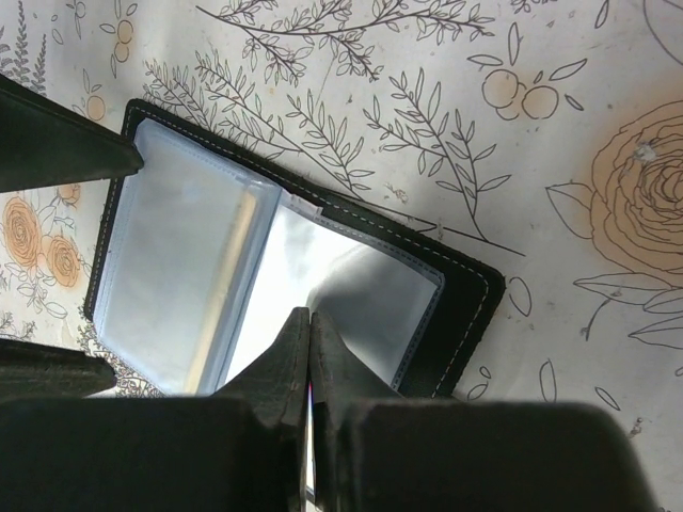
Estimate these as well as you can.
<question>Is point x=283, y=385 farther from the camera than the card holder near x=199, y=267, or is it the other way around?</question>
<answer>The card holder near x=199, y=267</answer>
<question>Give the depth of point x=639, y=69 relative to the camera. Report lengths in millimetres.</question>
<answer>Roughly 107mm</answer>
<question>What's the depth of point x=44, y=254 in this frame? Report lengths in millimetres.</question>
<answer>Roughly 236mm</answer>
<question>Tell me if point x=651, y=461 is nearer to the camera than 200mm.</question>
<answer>Yep</answer>
